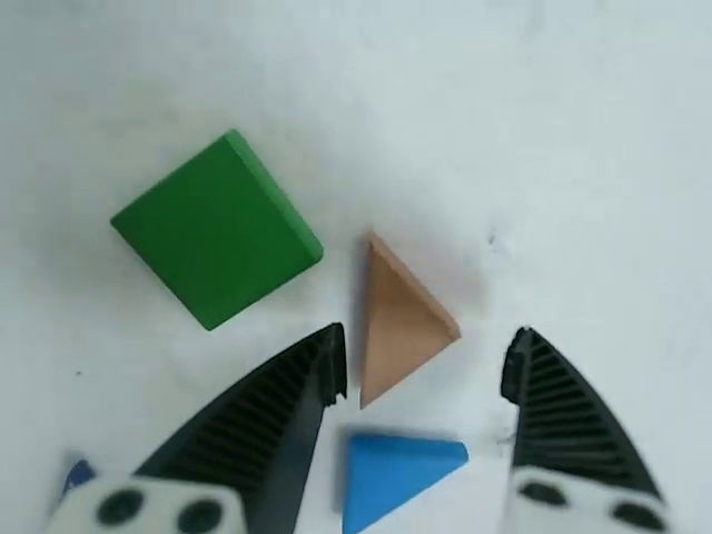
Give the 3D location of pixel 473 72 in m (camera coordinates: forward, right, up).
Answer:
(0.120, 0.029, 0.044)

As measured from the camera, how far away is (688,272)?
143 millimetres

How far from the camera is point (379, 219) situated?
0.438 feet

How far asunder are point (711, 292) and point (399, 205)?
0.095 metres

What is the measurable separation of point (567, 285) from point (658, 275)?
0.083 feet

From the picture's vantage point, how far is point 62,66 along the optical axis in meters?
0.116

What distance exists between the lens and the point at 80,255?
13.3 centimetres

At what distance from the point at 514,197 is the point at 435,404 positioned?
0.224 ft

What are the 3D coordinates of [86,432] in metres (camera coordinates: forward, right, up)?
(0.155, -0.080, -0.053)

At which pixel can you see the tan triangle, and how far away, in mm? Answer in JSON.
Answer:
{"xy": [401, 322], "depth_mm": 139}

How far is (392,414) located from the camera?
15.8 cm

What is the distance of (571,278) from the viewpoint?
14.3cm

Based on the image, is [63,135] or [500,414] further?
[500,414]

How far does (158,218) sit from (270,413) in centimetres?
5.4

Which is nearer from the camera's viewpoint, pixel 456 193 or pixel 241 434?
pixel 241 434

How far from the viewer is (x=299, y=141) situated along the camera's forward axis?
0.409ft

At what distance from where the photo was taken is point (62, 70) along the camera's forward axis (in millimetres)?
116
